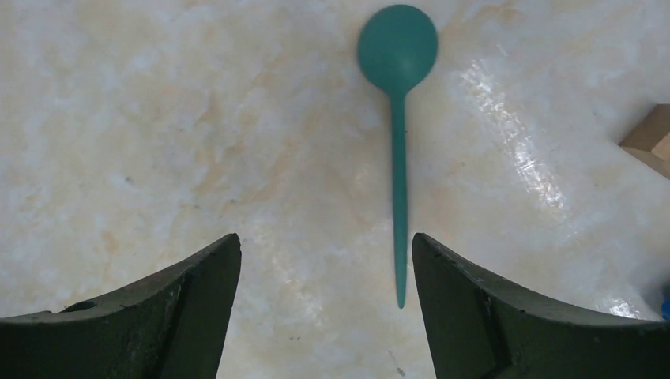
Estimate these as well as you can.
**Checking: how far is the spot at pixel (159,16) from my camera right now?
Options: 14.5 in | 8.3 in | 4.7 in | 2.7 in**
8.3 in

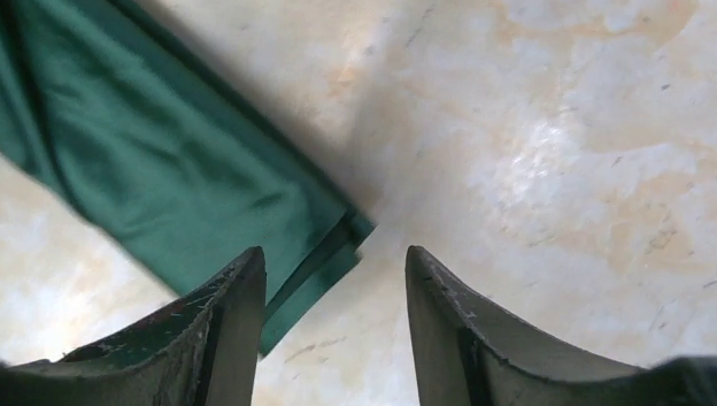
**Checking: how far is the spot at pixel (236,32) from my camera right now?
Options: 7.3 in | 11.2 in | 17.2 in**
7.3 in

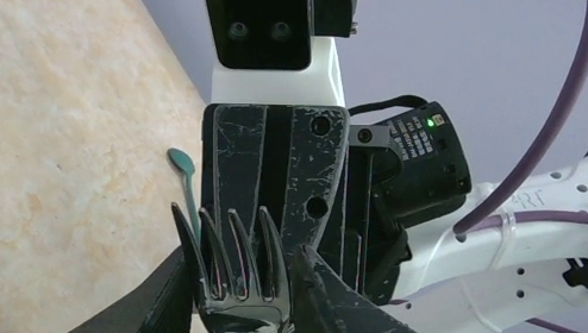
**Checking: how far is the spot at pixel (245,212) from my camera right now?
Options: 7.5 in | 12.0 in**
7.5 in

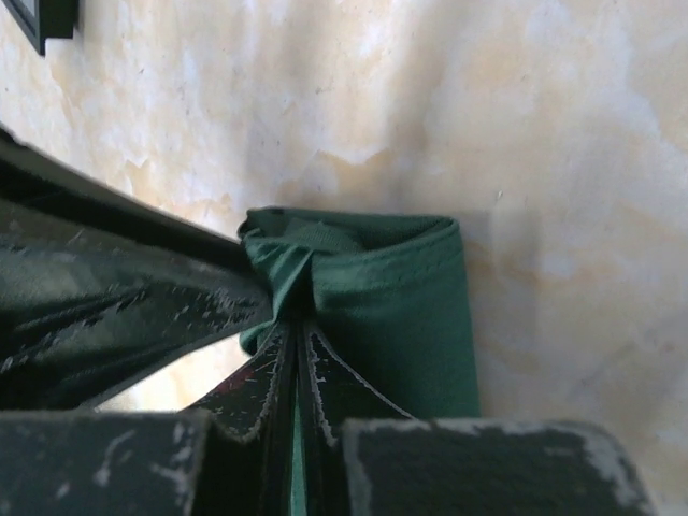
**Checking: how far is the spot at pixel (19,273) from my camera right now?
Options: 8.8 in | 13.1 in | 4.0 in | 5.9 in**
4.0 in

